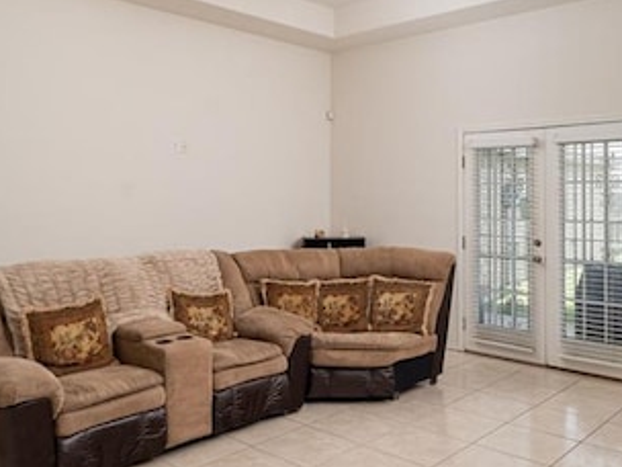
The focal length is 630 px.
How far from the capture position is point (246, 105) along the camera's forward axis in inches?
230

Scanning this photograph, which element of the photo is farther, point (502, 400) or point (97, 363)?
point (502, 400)

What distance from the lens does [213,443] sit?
3.77 metres

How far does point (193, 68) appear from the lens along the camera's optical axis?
17.6ft

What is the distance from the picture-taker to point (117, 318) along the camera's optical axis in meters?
4.10

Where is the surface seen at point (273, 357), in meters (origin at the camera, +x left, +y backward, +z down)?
(0.24, -4.13, 0.79)

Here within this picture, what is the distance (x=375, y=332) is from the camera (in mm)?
4694

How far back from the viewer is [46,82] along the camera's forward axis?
175 inches

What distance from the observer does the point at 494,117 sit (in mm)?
5367

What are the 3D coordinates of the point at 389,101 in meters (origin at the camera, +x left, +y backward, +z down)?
(-0.78, -6.13, -1.32)

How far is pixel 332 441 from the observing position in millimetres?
3785

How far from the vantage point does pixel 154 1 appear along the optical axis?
4876mm

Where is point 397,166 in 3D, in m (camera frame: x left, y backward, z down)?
(-0.85, -6.11, -0.67)

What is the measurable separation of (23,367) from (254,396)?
1399mm

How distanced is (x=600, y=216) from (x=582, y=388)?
51.5 inches

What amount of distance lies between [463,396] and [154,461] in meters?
2.22

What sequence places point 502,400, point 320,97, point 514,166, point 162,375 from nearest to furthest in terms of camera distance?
point 162,375 → point 502,400 → point 514,166 → point 320,97

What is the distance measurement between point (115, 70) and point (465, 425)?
360cm

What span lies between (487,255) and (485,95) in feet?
4.63

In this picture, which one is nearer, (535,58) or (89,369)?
(89,369)

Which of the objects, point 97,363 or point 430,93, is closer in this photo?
point 97,363

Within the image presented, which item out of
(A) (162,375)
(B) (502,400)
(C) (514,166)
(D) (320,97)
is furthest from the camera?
(D) (320,97)

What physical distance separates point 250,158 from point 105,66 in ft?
5.34
